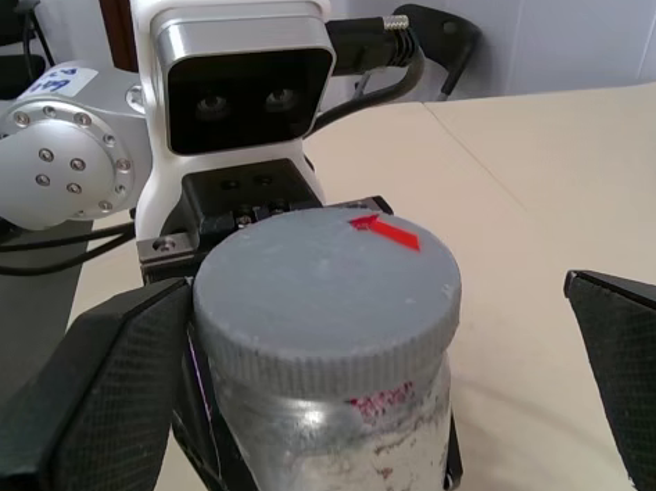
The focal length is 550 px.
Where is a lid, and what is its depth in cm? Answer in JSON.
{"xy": [326, 293], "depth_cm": 9.4}
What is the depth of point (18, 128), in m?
0.21
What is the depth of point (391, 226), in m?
0.12
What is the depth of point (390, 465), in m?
0.10
